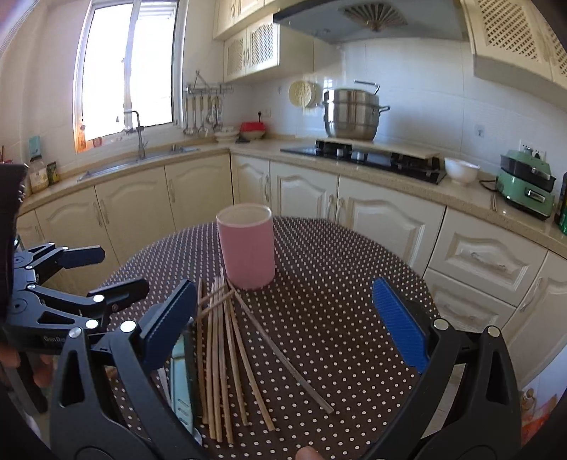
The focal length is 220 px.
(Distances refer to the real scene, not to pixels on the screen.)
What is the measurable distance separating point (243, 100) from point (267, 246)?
6.230ft

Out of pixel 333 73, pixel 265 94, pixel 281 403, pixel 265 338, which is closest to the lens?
pixel 281 403

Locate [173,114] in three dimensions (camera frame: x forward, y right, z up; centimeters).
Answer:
(150.5, -93.3, 86.8)

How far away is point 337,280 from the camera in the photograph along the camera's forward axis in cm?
33.4

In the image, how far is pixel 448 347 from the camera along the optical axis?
0.050 meters

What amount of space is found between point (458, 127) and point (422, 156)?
0.484 metres

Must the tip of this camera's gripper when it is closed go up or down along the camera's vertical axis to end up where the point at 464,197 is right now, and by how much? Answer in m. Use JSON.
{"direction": "up", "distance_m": 0.096}

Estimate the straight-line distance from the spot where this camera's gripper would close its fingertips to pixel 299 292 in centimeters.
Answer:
19.6

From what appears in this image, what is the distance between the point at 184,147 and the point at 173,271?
1519 mm

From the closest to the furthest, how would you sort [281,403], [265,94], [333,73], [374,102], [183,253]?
[281,403] < [183,253] < [374,102] < [333,73] < [265,94]

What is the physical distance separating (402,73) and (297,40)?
28.61 inches

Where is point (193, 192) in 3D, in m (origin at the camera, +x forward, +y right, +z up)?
(1.226, -0.551, 0.156)

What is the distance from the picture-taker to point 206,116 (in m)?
1.627

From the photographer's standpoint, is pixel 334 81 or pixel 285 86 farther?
pixel 285 86

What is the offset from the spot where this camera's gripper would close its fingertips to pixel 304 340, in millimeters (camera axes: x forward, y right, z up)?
(104, 23, -113)

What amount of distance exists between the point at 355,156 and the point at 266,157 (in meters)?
0.439

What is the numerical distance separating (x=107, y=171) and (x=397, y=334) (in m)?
1.357

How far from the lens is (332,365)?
0.200 m

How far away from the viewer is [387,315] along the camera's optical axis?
0.295 feet

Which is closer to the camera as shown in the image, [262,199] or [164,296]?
[164,296]

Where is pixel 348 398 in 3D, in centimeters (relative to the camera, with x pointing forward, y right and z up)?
(15.9, 6.5, -18.6)

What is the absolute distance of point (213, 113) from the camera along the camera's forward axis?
1.656 metres

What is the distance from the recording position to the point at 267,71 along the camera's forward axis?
1.280m

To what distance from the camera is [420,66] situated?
2.543 ft

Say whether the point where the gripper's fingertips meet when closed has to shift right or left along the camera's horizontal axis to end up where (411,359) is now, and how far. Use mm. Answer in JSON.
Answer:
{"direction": "right", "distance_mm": 49}

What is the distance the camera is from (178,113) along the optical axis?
1499mm

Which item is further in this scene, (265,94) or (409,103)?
(265,94)
